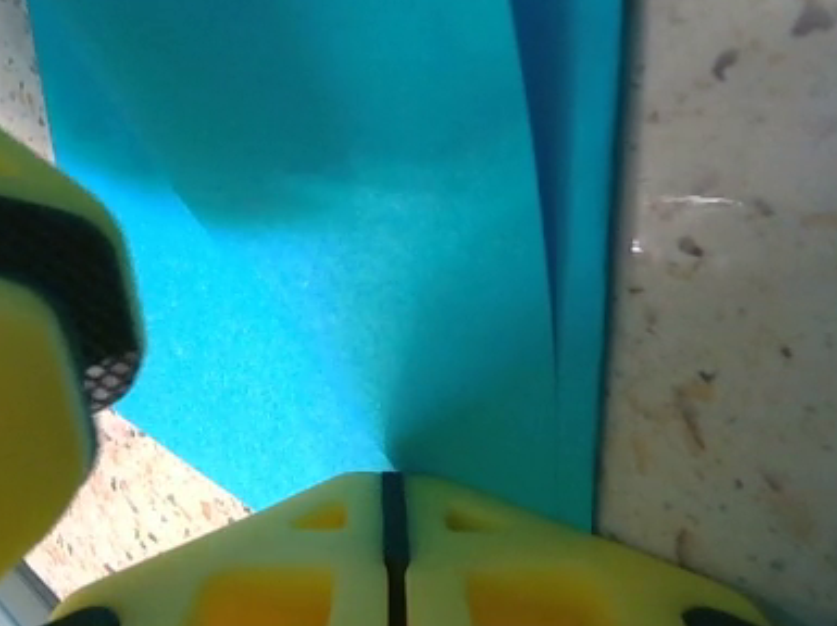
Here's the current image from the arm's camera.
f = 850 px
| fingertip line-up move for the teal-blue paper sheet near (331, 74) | Left by 1 cm; up by 5 cm |
